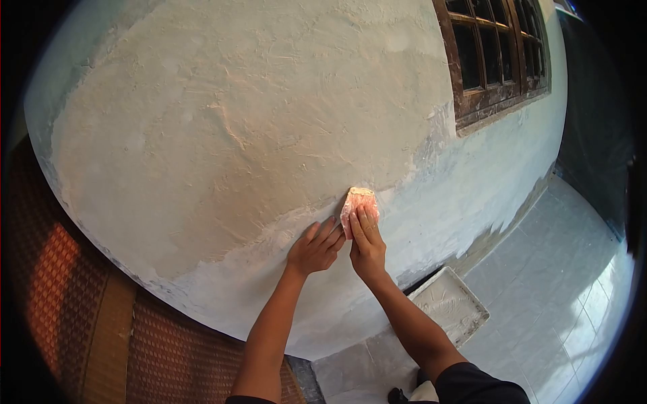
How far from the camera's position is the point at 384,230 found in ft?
1.713

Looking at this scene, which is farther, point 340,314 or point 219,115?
point 340,314

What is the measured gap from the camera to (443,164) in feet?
1.477

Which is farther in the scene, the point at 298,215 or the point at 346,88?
the point at 298,215

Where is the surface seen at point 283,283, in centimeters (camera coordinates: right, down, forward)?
(-8.2, 15.8, 40.0)

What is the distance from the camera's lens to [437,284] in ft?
2.747

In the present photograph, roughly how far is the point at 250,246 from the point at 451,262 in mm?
966

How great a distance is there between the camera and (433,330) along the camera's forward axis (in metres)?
0.290

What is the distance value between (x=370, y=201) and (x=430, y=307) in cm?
70.1

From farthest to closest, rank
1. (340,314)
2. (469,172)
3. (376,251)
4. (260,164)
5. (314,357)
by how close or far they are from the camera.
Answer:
1. (314,357)
2. (340,314)
3. (469,172)
4. (376,251)
5. (260,164)

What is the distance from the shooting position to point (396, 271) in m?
0.692

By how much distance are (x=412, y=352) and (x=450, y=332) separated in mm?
566

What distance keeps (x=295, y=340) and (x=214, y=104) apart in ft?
3.160

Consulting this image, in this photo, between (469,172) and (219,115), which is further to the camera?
(469,172)

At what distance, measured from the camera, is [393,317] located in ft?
1.137

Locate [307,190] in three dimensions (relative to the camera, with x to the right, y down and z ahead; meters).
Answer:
(-0.028, -0.030, 0.380)

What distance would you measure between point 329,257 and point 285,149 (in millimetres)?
251

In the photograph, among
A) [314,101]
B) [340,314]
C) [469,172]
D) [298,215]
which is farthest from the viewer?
[340,314]

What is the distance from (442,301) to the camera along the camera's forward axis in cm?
76.6

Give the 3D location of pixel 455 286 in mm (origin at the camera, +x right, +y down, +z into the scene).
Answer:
(626, 379, 784)

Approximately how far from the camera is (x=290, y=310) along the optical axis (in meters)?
0.366

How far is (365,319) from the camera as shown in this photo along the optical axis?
0.893 m

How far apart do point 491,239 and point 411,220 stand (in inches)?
38.45
